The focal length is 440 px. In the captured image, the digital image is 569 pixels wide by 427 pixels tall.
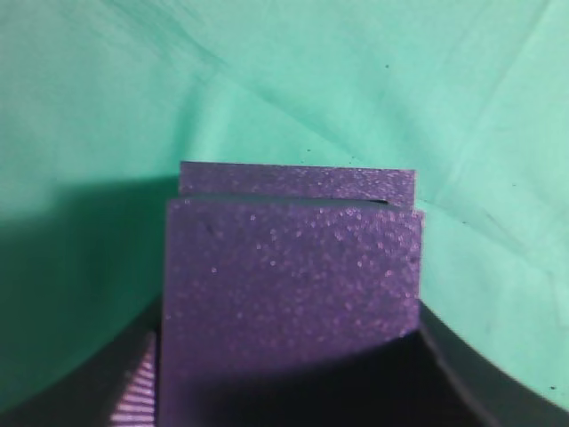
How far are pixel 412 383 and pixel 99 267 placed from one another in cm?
18.7

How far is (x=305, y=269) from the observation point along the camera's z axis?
0.293 feet

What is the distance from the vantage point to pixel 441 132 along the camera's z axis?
22.8 centimetres

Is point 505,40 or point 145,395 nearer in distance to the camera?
point 145,395

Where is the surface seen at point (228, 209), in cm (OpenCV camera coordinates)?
(-1.2, 0.2, 8.7)

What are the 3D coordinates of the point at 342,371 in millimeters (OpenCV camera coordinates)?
(12, 36, 90)

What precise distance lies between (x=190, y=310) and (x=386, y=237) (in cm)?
4.3

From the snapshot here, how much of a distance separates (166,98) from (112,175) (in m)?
0.050

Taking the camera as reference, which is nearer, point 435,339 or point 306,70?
point 435,339

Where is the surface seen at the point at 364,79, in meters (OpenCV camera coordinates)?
(0.041, -0.062, 0.229)

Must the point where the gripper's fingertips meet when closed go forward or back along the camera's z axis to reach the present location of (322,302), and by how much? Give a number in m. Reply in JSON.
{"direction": "back", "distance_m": 0.031}

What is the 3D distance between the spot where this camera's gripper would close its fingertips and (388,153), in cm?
12.7

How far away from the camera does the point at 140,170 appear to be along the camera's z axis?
0.233 m

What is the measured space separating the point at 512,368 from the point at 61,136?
0.269 metres

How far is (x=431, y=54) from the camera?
0.227m

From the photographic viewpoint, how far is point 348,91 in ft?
0.749

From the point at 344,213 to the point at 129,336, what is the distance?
0.051 metres

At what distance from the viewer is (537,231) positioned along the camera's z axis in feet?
0.758

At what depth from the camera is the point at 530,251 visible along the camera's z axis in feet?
0.760

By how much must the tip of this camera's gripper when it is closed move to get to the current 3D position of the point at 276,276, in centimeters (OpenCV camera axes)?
(-0.1, -0.9, -3.2)

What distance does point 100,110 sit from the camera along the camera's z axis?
238 mm

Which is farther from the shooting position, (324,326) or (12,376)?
(12,376)

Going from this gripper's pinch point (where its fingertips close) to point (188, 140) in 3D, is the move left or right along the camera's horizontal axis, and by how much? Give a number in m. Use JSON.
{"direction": "left", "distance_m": 0.051}

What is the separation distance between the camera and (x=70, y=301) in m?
0.233
